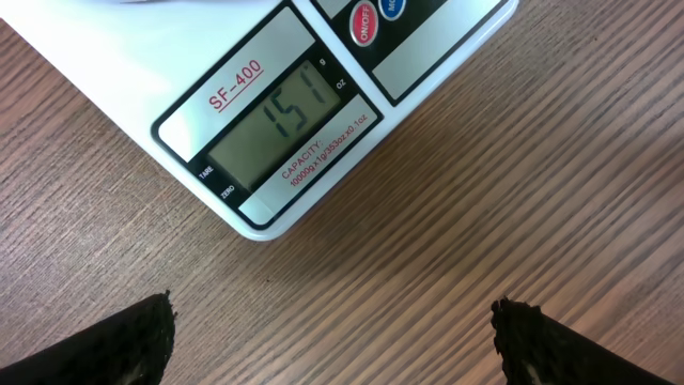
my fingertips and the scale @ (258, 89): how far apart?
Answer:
approximately 3.3 inches
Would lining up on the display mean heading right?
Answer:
no
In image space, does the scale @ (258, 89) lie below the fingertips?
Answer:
no
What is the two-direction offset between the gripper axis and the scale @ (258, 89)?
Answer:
1.2 inches to the left, then 2.0 inches up
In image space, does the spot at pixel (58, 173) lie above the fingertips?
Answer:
yes
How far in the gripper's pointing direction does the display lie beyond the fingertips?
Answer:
approximately 2.1 inches
